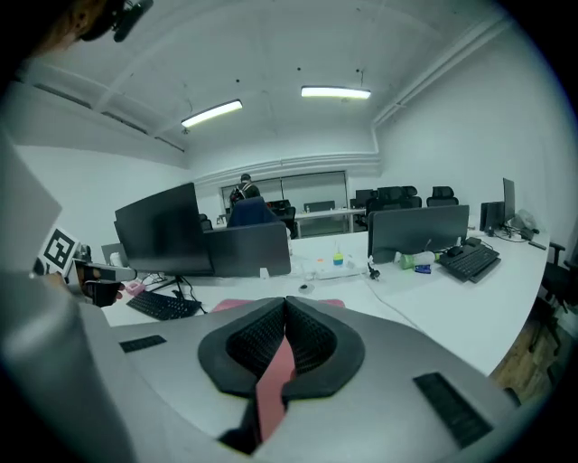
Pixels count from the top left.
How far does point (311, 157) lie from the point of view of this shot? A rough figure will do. 284 cm
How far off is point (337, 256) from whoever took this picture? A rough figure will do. 56 cm
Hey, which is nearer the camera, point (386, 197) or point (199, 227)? point (199, 227)
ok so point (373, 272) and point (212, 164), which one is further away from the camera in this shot point (212, 164)
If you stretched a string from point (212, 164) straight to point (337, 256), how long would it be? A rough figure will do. 408 cm
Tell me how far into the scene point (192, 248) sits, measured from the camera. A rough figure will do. 47 cm
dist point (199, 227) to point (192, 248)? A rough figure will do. 9 cm
